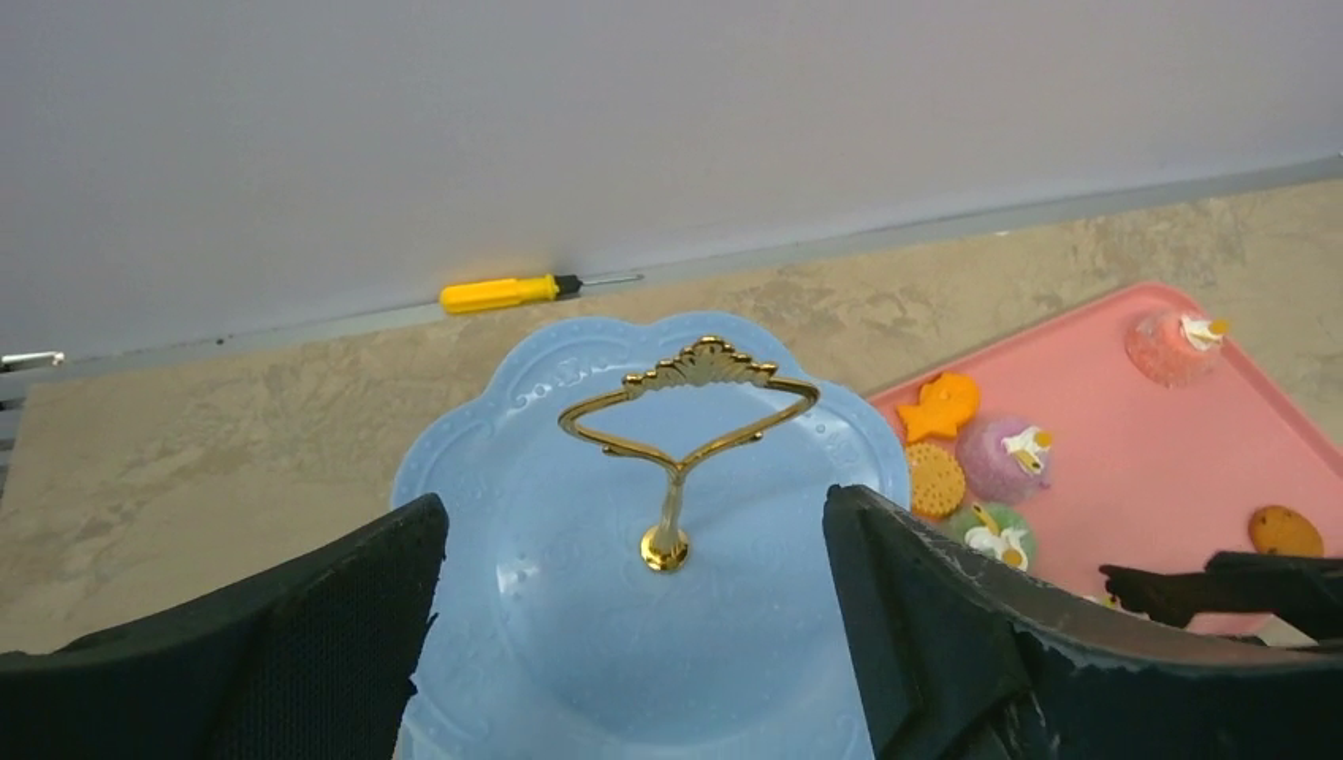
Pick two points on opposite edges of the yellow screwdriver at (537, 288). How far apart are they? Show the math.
True size ≈ 14.9 cm
Opposite edges: (439, 301), (642, 275)
Apparent size = sqrt((642 - 439)^2 + (301 - 275)^2) = 205 px
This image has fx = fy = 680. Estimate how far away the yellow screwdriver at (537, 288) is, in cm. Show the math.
Depth = focal length * true size / apparent size = 680 * 14.9 / 205 = 49.4 cm
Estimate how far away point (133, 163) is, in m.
0.360
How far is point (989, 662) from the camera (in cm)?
8.0
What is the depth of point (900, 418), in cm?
45.1
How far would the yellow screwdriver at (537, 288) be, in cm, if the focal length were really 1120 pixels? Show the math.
Depth = focal length * true size / apparent size = 1120 * 14.9 / 205 = 81.4 cm
